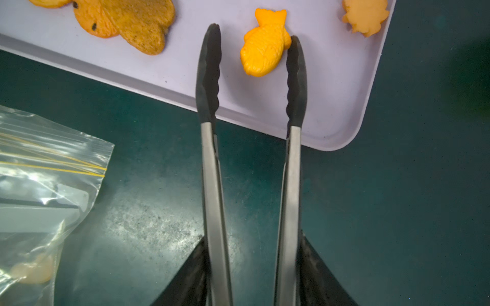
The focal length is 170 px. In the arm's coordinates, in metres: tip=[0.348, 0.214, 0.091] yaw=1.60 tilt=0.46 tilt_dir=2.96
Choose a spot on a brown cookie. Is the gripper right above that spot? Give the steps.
Brown cookie: at (142, 19)
Where the gripper would land: (244, 202)
Error right in the picture ≈ -0.087 m
Error up in the picture ≈ 0.148 m
Picture right, in the arm's axes = (cos(yaw), sin(yaw)) = (cos(1.60), sin(1.60)) = (-0.029, 1.000)
Picture up, in the arm's axes = (-sin(yaw), cos(yaw)) = (-1.000, -0.029)
Move = error right × picture right + error up × picture up = -0.087 × (-0.029, 1.000) + 0.148 × (-1.000, -0.029) = (-0.145, -0.091) m
Goal = tip + move = (0.348, 0.214) + (-0.145, -0.091) = (0.203, 0.123) m
Length of the move = √((-0.145)² + (-0.091)²) = 0.171 m
Lined up (within 0.02 m)? 0.171 ≥ 0.02, so no
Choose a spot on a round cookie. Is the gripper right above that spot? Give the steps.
Round cookie: at (90, 16)
Where the gripper would land: (244, 202)
Error right in the picture ≈ -0.129 m
Error up in the picture ≈ 0.150 m
Picture right, in the arm's axes = (cos(yaw), sin(yaw)) = (cos(1.60), sin(1.60)) = (-0.029, 1.000)
Picture up, in the arm's axes = (-sin(yaw), cos(yaw)) = (-1.000, -0.029)
Move = error right × picture right + error up × picture up = -0.129 × (-0.029, 1.000) + 0.150 × (-1.000, -0.029) = (-0.146, -0.133) m
Goal = tip + move = (0.348, 0.214) + (-0.146, -0.133) = (0.202, 0.081) m
Length of the move = √((-0.146)² + (-0.133)²) = 0.197 m
Lined up (within 0.02 m)? 0.197 ≥ 0.02, so no
